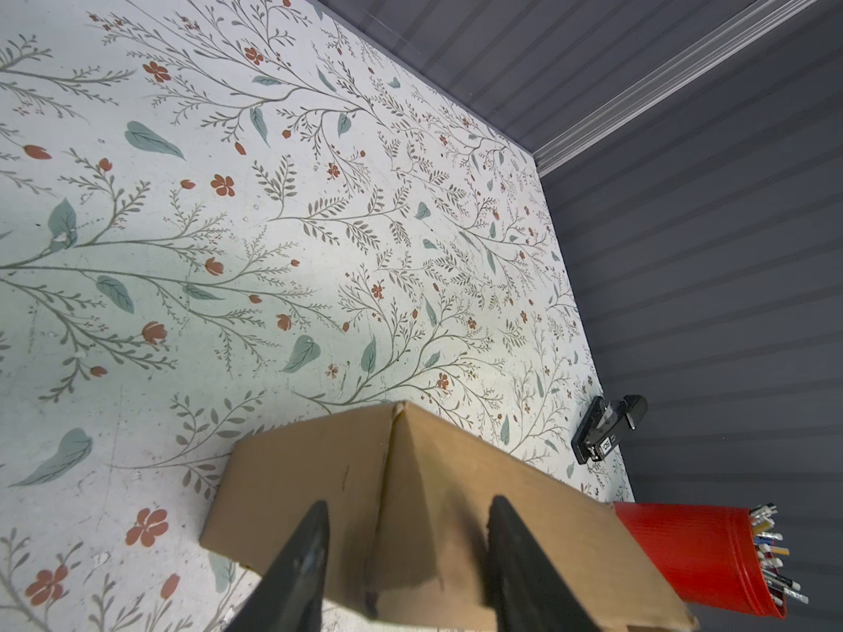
How far is the fingertip position from the box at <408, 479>? In centimeters, please.
1.5
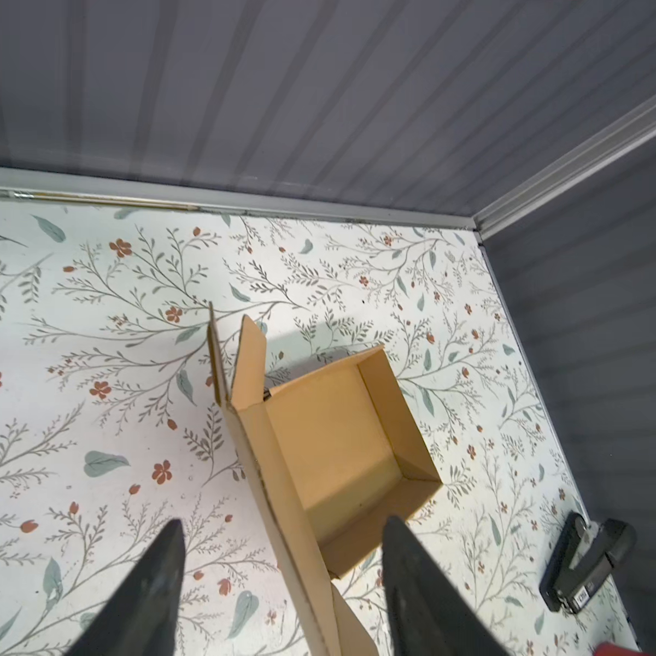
How far is the fingertip position from the box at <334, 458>? In centimeters, please.
29.3
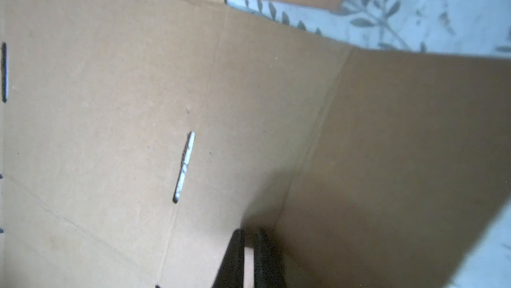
How far is the fingertip position from the cardboard at <369, 153>? In centimeters, please.
6.6
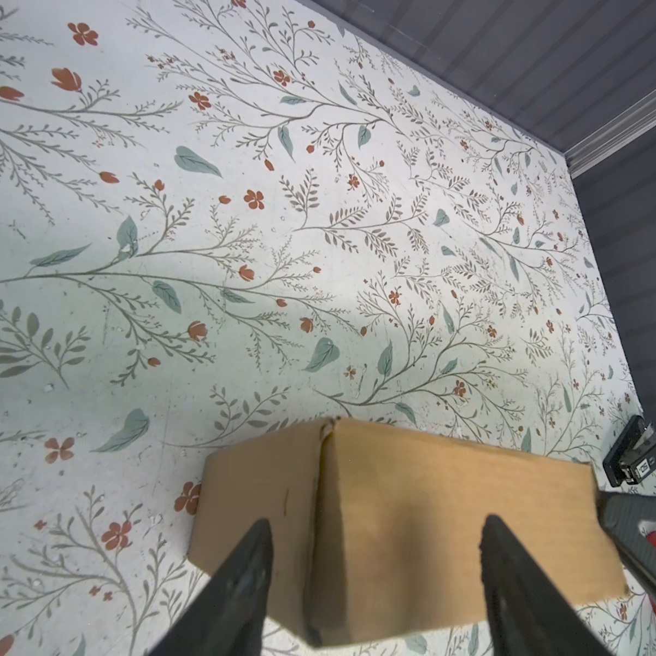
How far is the fingertip position from the box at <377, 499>? In centimeters, please.
1.0
